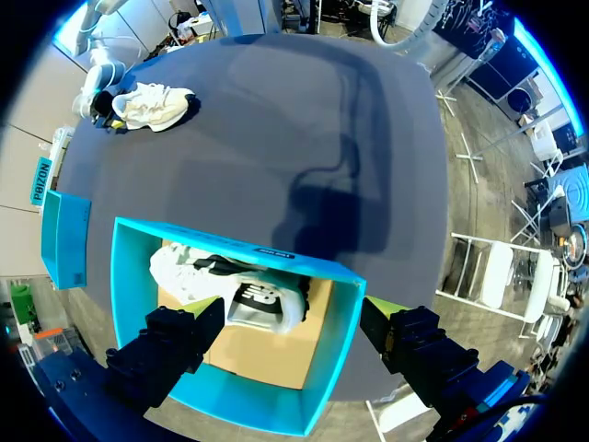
### For this image, determine the depth of the point at (188, 147).
[a] 155 cm
[b] 75 cm
[c] 319 cm
[d] 37 cm
[d] 37 cm

### What depth does the camera see the point at (152, 362) at?
[a] 4 cm
[b] 9 cm
[c] 2 cm
[a] 4 cm

### What depth would a depth sensor at the camera report for the point at (315, 98)?
[a] 17 cm
[b] 36 cm
[c] 25 cm
[d] 12 cm
[b] 36 cm

